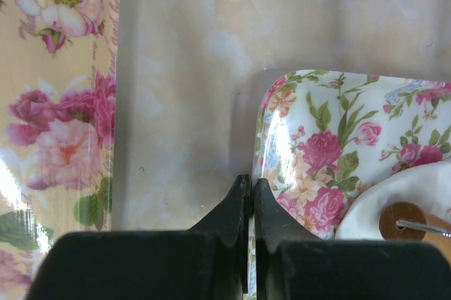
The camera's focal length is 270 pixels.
1. To drag the dumpling wrapper at pixel 428,185 toward the centre of the photo, which way should it be pulled, left or right?
left
2. If the camera swivels sideways, in which direction, left or right, does the white floral tray at pixel 352,127 get centred before it is lost?
right
3. Should someone who says the dumpling wrapper at pixel 428,185 appears right of the gripper in the wrist camera view be corrected?
no
